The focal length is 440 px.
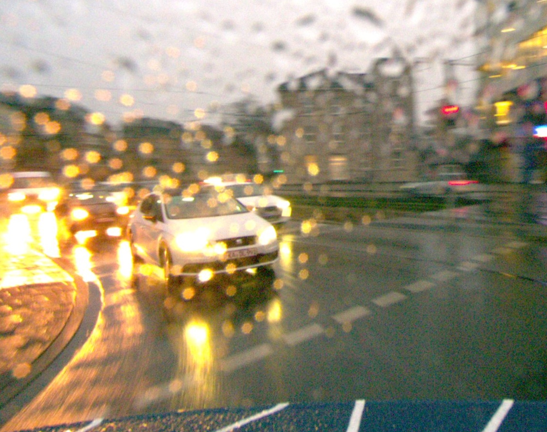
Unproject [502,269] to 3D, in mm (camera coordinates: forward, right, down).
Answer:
(6607, 3733, 899)

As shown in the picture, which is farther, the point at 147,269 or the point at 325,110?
the point at 325,110

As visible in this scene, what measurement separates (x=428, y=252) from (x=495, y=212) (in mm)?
7802

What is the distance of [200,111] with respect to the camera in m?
34.1

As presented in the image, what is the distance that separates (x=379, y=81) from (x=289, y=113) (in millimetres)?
11859

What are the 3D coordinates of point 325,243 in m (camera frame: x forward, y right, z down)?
(10.53, 1.33, 0.66)

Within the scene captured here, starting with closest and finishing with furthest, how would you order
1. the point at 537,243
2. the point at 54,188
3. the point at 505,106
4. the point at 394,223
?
the point at 537,243, the point at 394,223, the point at 54,188, the point at 505,106

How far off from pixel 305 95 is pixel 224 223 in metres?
49.9

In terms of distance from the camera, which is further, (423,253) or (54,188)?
(54,188)

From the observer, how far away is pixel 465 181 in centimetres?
2232

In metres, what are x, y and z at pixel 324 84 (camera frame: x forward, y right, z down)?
(54.19, 6.77, -16.65)

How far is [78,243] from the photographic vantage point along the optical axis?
14.6 metres

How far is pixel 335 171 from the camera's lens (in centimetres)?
5504

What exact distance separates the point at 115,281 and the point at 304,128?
48011 mm

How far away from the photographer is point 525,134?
35312mm

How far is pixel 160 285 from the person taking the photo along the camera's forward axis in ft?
24.0

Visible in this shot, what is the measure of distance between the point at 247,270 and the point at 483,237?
576cm

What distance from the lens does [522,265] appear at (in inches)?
268

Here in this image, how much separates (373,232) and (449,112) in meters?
3.86

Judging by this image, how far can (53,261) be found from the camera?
11.3 metres

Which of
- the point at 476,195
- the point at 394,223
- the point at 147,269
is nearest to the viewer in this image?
the point at 147,269

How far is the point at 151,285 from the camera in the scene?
801cm

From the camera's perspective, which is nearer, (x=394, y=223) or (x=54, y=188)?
(x=394, y=223)
